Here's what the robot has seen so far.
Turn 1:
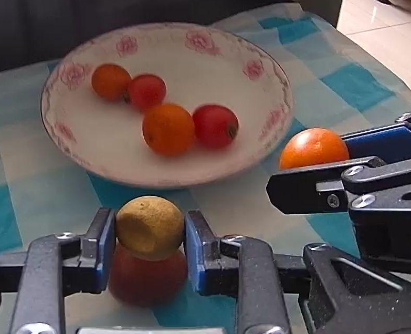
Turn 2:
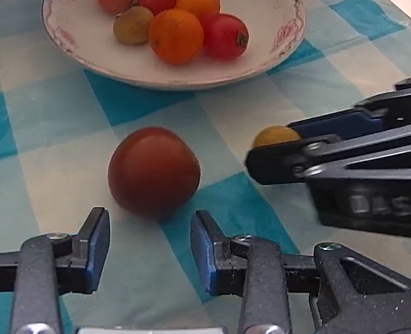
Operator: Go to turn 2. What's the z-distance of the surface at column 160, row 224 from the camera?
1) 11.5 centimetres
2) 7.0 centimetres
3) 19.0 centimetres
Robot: 3
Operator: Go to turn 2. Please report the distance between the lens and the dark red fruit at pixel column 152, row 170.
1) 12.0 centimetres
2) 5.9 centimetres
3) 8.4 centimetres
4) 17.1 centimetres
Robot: 4
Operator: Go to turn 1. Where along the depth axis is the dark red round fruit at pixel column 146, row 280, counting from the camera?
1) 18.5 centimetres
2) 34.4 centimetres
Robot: 1
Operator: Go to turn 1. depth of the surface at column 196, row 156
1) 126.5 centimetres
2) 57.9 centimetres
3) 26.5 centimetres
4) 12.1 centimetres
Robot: 3
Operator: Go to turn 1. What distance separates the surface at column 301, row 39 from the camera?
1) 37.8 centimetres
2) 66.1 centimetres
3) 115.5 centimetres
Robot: 1
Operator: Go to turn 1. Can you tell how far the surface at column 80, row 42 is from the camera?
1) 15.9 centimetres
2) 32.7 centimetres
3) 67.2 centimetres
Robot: 2
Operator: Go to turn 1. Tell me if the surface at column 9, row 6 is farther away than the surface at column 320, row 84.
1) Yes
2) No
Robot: 2
